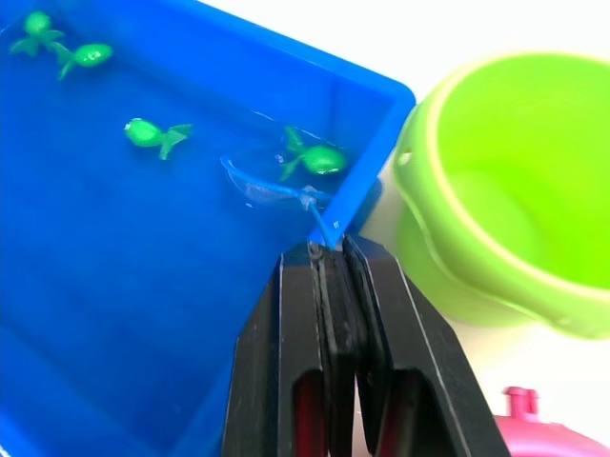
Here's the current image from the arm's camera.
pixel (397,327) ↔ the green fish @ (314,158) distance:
0.147 m
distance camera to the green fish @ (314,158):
0.197 m
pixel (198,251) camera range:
0.189 m
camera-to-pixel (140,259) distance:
0.188 m
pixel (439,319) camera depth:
0.064 m
